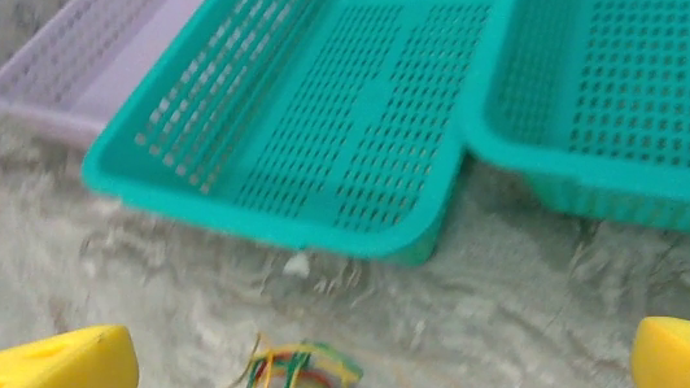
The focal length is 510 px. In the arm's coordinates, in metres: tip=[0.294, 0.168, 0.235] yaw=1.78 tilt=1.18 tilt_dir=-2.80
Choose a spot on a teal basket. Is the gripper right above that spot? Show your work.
Teal basket: pixel (632, 88)
Spot straight below the gripper: below the picture
Gap right in the picture ≈ 0.128 m
Gap up in the picture ≈ 0.237 m
Picture right, in the arm's axes = (cos(yaw), sin(yaw)) = (cos(1.78), sin(1.78)) = (-0.208, 0.978)
Picture up, in the arm's axes = (-sin(yaw), cos(yaw)) = (-0.978, -0.208)
Move = gap right · picture right + gap up · picture up = 0.128 · (-0.208, 0.978) + 0.237 · (-0.978, -0.208) = (-0.258, 0.076) m
Goal = tip + move = (0.294, 0.168) + (-0.258, 0.076) = (0.036, 0.244) m
Length of the move = √((-0.258)² + 0.076²) = 0.269 m
Lined up (within 0.02 m)? 0.269 ≥ 0.02, so no
